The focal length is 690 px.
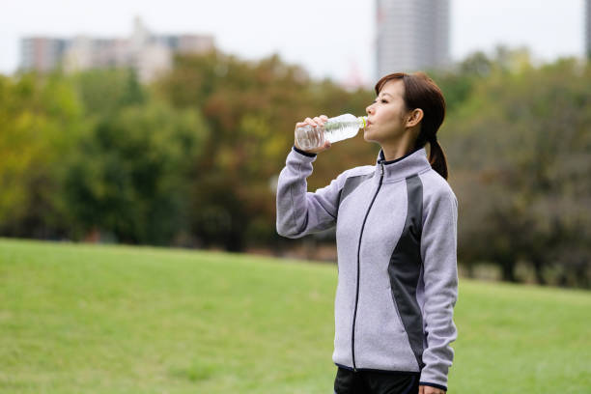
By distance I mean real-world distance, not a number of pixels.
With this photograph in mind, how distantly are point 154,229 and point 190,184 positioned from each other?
3320mm

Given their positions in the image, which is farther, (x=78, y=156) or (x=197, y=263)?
(x=78, y=156)

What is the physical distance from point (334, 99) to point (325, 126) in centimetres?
4047

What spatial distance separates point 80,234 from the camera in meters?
37.4

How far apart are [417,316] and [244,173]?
35.3m

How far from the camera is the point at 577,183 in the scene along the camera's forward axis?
28.4 m

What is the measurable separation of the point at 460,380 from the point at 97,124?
30.4 meters

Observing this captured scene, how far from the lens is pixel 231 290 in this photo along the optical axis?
12.8 meters

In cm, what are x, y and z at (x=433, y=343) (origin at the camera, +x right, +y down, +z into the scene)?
(53, 56, 263)

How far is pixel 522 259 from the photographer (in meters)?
32.0

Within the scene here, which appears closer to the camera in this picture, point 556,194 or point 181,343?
point 181,343

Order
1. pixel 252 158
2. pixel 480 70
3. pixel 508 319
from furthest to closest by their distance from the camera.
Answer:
pixel 480 70 > pixel 252 158 > pixel 508 319

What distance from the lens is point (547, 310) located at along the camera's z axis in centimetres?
1344

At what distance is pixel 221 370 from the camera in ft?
30.0

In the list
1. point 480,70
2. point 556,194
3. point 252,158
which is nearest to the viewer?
point 556,194

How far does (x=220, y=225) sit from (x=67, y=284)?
33.1 metres

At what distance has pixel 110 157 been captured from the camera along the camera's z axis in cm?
3400

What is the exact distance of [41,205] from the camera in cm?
4084

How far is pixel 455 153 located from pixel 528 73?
5020 mm

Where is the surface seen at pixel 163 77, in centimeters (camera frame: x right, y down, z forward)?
(-786, -711, 4100)

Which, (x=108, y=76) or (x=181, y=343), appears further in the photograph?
(x=108, y=76)

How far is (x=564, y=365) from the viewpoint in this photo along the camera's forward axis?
8227 millimetres

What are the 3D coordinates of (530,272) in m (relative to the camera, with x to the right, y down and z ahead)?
(11.09, 3.58, 32.44)
